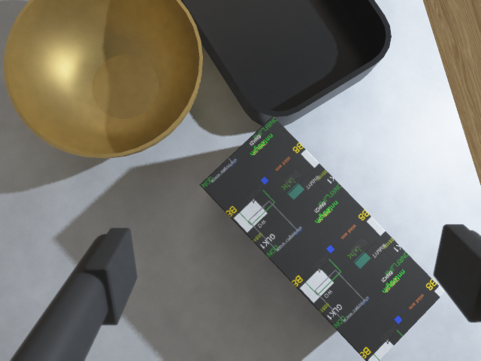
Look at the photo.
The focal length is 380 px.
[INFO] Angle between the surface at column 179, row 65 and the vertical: 42°
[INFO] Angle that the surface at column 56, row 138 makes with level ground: 76°
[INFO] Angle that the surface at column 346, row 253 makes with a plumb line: 90°
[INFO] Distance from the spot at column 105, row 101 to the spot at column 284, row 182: 221 millimeters
